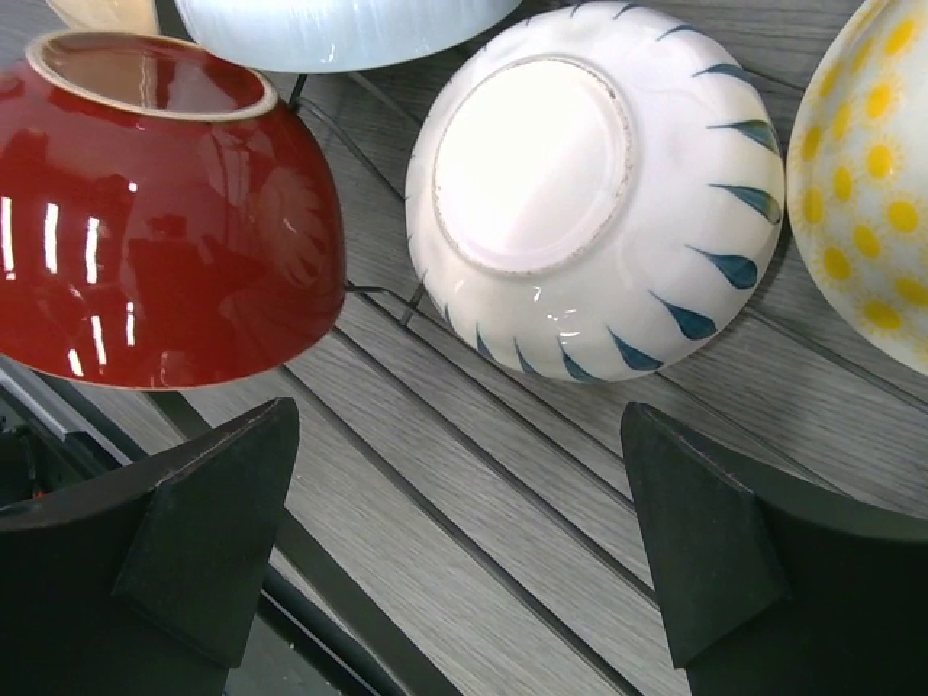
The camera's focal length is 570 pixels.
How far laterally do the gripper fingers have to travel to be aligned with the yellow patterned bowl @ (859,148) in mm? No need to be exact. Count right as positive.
+79
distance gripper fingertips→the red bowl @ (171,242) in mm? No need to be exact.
84
